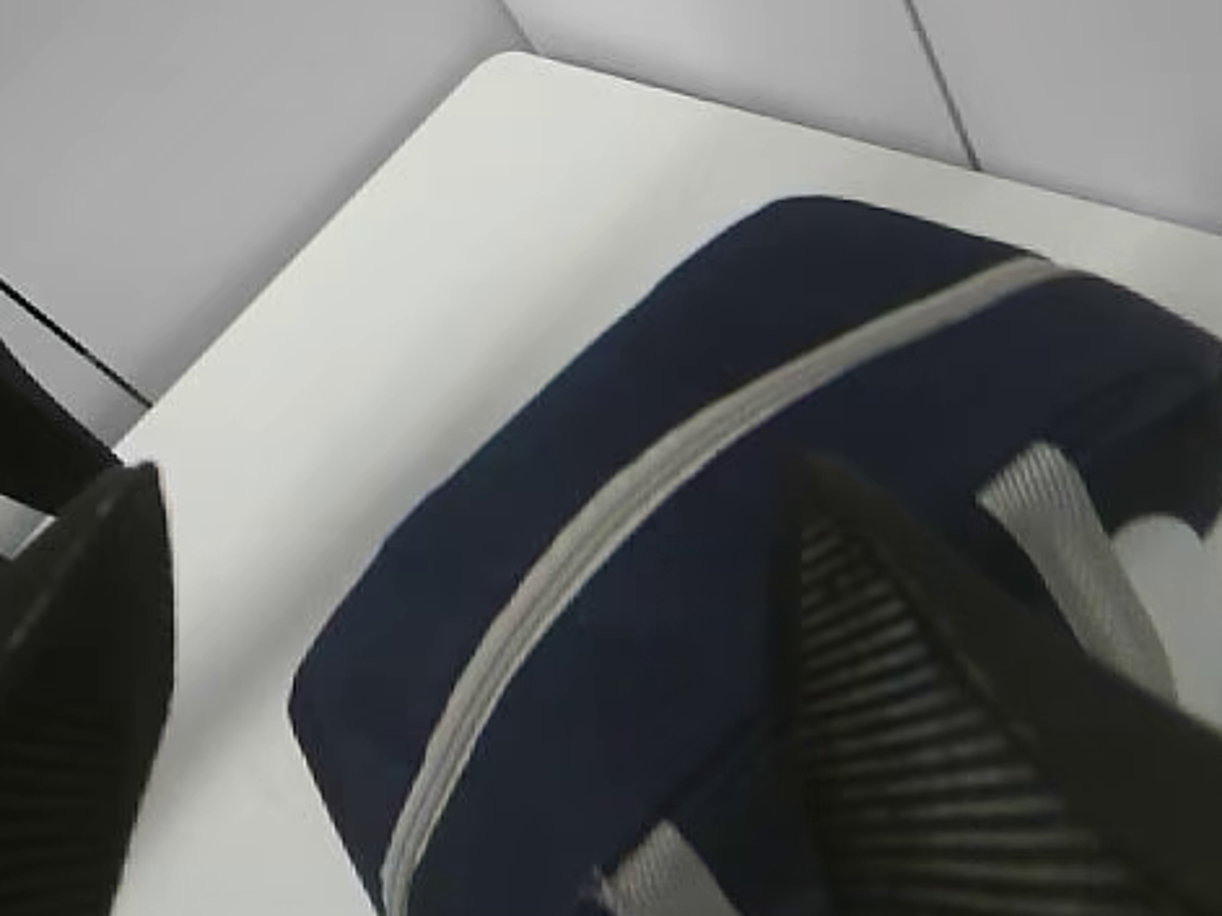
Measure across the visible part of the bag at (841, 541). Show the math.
True span ≈ 23.7 cm
Edge pixels: (359, 873), (1172, 315)
Apparent span = sqrt((1172 - 359)^2 + (873 - 315)^2) = 986 px
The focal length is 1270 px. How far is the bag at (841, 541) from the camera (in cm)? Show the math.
Depth = focal length * true span / apparent span = 1270 * 23.7 / 986 = 30.5 cm
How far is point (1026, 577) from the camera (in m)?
0.273
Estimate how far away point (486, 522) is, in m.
0.330
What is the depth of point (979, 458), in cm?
27.5
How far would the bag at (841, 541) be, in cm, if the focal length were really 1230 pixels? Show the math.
Depth = focal length * true span / apparent span = 1230 * 23.7 / 986 = 29.6 cm
